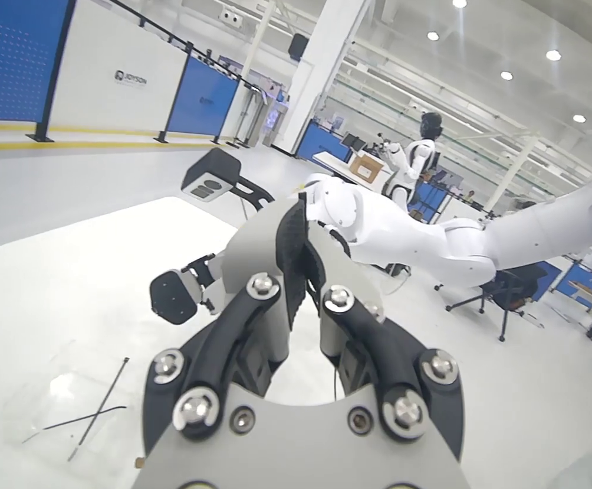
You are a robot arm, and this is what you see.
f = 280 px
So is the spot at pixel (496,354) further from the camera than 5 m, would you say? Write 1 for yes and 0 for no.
0
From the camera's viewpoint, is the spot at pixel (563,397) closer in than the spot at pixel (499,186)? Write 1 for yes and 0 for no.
1
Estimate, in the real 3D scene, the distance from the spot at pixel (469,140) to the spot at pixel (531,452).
~5.07 m
